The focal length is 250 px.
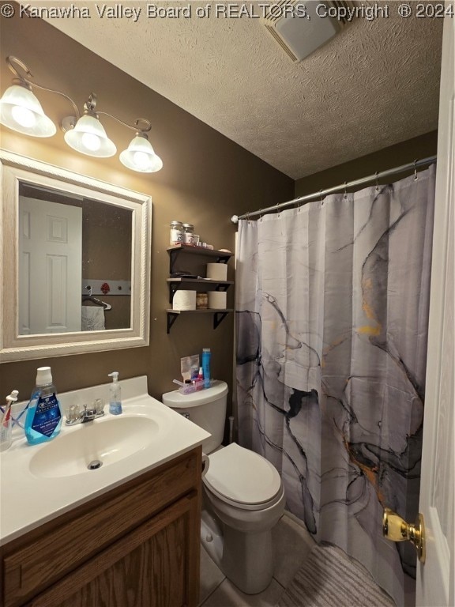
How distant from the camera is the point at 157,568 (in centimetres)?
85

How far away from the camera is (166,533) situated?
86 centimetres

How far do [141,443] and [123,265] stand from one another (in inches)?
32.5

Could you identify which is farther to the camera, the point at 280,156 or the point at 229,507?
the point at 280,156

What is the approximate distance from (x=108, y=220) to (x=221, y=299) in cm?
75

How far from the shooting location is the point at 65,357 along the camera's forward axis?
107cm

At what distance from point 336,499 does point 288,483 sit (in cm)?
28

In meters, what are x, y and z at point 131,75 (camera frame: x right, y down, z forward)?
(-0.48, -1.13, 1.22)

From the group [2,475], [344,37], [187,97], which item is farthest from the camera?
[187,97]

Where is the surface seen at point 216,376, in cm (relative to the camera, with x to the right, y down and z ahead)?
(-7, 50, 170)

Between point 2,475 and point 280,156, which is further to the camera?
point 280,156

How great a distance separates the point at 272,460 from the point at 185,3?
7.50 feet

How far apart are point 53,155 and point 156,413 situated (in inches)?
47.0

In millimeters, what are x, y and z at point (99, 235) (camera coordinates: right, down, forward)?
(-605, -319, 1162)

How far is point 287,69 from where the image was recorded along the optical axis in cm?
116

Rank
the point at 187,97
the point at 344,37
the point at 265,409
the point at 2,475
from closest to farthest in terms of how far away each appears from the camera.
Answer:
the point at 2,475, the point at 344,37, the point at 187,97, the point at 265,409

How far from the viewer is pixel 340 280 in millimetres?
1276

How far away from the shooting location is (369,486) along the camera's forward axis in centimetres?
121

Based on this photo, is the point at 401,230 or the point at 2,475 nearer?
the point at 2,475

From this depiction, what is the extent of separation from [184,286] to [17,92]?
1.00 meters

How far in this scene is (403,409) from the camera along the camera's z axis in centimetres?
108

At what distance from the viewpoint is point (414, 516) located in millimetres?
1112

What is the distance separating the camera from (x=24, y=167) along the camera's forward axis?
95 cm
